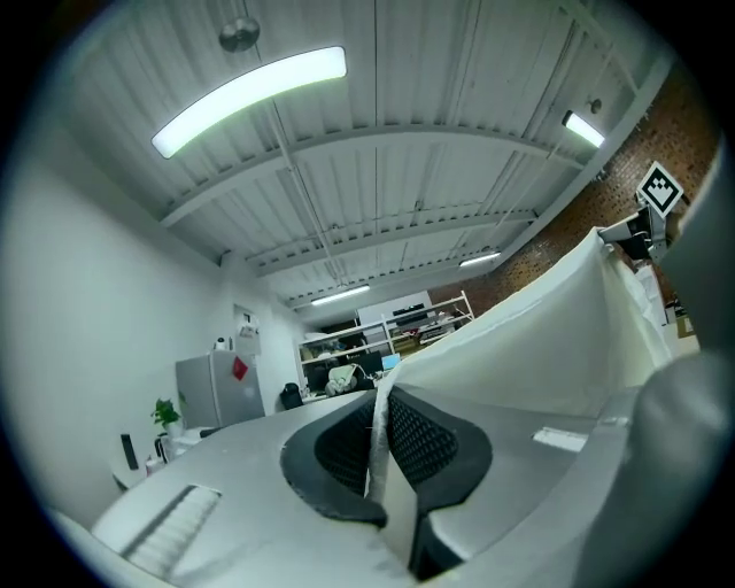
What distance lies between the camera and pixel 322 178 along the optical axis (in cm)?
142.4

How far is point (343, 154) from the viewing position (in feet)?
4.11

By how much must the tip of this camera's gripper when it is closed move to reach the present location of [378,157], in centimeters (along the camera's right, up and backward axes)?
(5.9, 137.0, -124.1)

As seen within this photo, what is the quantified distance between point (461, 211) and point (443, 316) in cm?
225.3

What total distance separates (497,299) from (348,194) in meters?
4.92

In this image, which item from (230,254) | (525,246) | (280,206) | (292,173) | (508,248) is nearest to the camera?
(292,173)

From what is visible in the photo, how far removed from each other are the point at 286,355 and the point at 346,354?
44.46 inches

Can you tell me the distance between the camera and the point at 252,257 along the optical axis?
2.08m

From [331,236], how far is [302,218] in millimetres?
492

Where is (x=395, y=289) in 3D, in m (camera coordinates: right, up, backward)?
(0.593, 0.199, -4.141)

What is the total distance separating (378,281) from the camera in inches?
149.81

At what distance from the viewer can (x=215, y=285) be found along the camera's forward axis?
1597 mm

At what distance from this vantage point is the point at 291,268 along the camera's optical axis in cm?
234.8

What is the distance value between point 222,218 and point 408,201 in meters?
2.16

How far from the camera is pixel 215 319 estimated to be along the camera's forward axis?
148.9 cm

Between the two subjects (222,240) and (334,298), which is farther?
(334,298)

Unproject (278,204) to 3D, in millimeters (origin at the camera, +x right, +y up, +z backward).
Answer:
(-961, 969, -1534)

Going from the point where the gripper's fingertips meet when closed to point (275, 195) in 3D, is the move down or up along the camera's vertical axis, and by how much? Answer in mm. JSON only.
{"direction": "up", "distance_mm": 1064}

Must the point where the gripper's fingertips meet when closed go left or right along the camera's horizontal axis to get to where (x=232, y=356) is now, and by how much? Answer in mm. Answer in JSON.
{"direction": "left", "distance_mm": 1095}

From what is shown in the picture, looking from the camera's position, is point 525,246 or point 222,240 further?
point 525,246

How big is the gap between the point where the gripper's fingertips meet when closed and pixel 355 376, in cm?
165.8

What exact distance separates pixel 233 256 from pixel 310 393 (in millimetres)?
2519

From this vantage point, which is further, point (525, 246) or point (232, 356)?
point (525, 246)

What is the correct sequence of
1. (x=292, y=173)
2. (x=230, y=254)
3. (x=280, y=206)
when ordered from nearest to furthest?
(x=292, y=173), (x=280, y=206), (x=230, y=254)

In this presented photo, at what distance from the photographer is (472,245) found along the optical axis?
3.48m

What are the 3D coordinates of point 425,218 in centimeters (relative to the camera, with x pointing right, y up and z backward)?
(80.4, 117.9, -235.8)

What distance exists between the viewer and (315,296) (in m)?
3.73
